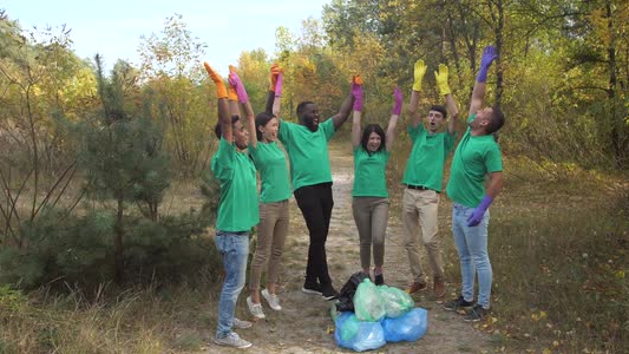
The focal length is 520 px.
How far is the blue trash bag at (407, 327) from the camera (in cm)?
386.5
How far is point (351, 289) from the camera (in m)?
4.145
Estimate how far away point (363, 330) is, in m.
3.748
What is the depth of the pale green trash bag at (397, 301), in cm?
396.9
